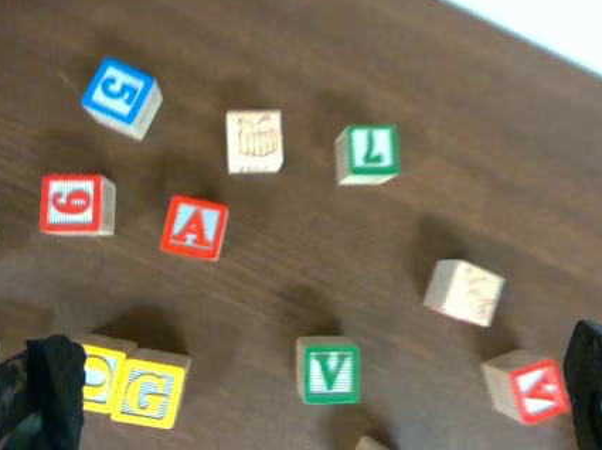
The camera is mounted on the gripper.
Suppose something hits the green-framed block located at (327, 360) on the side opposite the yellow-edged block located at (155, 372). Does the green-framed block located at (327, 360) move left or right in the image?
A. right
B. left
B.
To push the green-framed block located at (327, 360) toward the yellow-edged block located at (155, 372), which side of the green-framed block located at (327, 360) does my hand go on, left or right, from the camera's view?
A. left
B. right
B.
